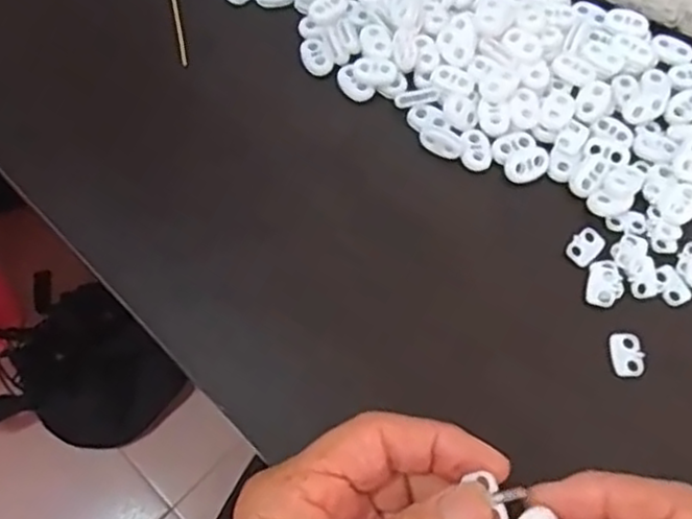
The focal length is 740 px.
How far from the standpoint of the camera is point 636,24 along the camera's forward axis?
390 millimetres

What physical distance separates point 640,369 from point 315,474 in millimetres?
164

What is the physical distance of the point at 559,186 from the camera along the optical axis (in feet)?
1.186

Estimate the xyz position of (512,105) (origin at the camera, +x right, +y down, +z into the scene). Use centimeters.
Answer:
(8.2, -7.6, 36.5)

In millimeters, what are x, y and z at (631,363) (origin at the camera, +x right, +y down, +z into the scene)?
(123, 45, 326)

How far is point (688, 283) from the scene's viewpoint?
34.1cm

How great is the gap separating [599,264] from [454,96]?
10.5 cm

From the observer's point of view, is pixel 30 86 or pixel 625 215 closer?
pixel 625 215

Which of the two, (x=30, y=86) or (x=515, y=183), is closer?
(x=515, y=183)

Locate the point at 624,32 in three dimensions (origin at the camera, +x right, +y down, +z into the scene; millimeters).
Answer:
(146, -119, 389)

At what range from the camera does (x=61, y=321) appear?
101.2 cm

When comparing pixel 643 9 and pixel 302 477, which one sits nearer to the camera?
pixel 302 477

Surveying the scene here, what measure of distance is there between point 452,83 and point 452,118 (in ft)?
0.070

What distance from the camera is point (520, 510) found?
239 mm

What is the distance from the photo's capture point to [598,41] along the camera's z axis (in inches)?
15.13

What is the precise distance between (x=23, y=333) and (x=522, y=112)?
2.842 ft

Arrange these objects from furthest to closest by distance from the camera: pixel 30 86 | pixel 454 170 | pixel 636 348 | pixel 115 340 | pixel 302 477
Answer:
pixel 115 340, pixel 30 86, pixel 454 170, pixel 636 348, pixel 302 477

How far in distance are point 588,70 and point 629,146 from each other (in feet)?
0.148

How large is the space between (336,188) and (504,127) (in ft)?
0.290

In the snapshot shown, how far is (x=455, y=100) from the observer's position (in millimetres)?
360

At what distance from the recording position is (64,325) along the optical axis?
3.302ft

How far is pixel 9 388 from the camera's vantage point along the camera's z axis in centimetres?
104.0

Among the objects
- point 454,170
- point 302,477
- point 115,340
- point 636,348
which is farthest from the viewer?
point 115,340
